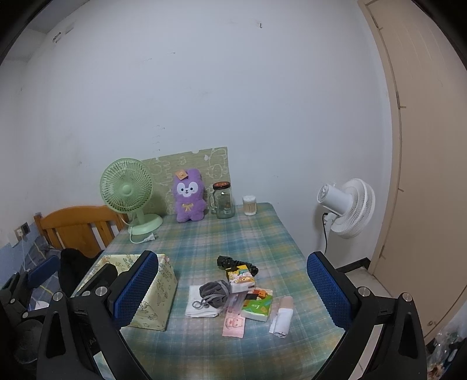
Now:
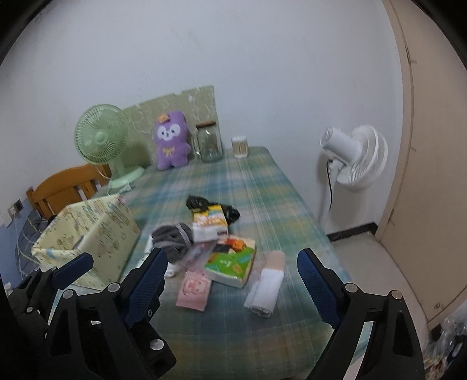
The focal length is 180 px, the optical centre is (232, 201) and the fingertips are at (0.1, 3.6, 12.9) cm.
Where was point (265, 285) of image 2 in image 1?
[281, 318]
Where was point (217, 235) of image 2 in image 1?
[247, 288]
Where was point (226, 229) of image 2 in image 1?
[254, 284]
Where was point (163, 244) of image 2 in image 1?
[212, 296]
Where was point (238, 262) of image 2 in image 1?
[264, 305]
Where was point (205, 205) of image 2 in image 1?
[234, 264]
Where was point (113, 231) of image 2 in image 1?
[164, 285]
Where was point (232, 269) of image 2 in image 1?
[260, 310]
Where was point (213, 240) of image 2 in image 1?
[245, 291]
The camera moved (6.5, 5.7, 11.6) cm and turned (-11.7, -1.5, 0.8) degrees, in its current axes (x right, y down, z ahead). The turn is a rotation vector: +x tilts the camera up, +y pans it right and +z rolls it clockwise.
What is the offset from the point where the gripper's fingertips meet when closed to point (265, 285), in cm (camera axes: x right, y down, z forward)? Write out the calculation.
Match in image 1: (281, 318)
Lens distortion: too large to triangulate
Depth by eye ≈ 20.1 cm
Right of the camera ≈ 4.1 cm
Down from the camera ≈ 10.3 cm
From the fingertips = (right, down, depth) - fingertips = (4.1, 10.3, 20.1) - (0.1, 3.6, 12.9) = (4.0, 6.7, 7.2) cm
Between the fingers? no
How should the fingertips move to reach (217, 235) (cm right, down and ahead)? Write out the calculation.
Match in image 1: (247, 288)
Lens distortion: too large to triangulate
Depth by eye ≈ 25.1 cm
Right of the camera = (x - centre x) · depth / focal length = (217 - 232) · 25.1 / 180 = -2.1 cm
Down from the camera = (y - centre y) · depth / focal length = (235 - 201) · 25.1 / 180 = 4.7 cm
From the fingertips = (right, down, depth) - fingertips = (-2.1, 4.7, 25.1) - (0.1, 3.6, 12.9) = (-2.2, 1.1, 12.2) cm
Between the fingers? no
